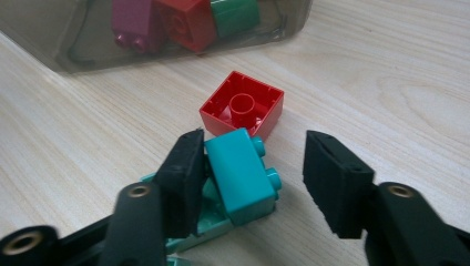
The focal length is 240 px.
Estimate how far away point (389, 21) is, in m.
0.175
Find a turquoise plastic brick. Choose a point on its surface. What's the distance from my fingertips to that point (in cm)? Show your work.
Where the fingertips would meet: at (253, 146), depth ≈ 11.2 cm
Turquoise plastic brick: at (248, 184), depth ≈ 8.1 cm
Ahead = object depth − fingertip depth = 8.1 − 11.2 = -3.1 cm
Right of the fingertips ≈ -0.4 cm
Down from the fingertips ≈ 1.1 cm
Total distance = √(ahead² + right² + down²) = √((-3.1)² + (-0.4)² + 1.1²) = 3.3 cm
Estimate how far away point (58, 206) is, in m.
0.127
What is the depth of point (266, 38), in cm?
16.6
